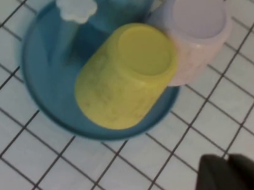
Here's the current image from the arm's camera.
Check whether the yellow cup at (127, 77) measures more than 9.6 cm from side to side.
no
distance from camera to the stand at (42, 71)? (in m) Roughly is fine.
0.42
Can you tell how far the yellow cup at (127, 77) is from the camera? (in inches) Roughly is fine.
11
